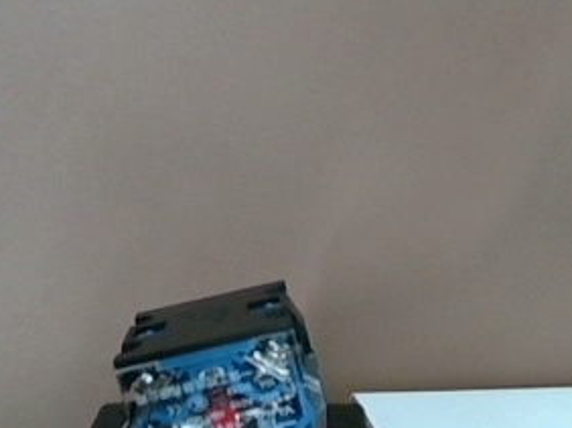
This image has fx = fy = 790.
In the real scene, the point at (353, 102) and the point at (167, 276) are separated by 16.5 centimeters, point to point.
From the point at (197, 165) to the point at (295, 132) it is 6.5 centimeters.
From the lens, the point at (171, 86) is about 48.1 centimeters away.
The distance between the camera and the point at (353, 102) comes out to 50.5 centimeters.
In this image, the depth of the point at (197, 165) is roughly 49.7 centimeters.
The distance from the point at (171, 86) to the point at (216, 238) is 10.2 centimeters.
